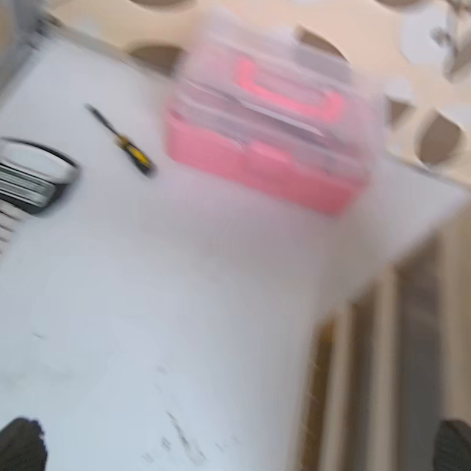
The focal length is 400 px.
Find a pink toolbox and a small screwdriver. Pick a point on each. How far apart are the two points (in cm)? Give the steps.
Pink toolbox: at (264, 135), depth ~ 47.0 cm
Small screwdriver: at (123, 142), depth ~ 51.3 cm
Gap across the image ~ 17.8 cm
Depth gap = 51.3 - 47.0 = 4.3 cm
Total distance = sqrt(gap across the image**2 + depth gap**2) = sqrt(17.8**2 + 4.3**2) = 18.3 cm
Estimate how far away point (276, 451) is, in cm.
38.6
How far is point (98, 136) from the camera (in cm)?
52.1
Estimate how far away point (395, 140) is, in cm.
65.0
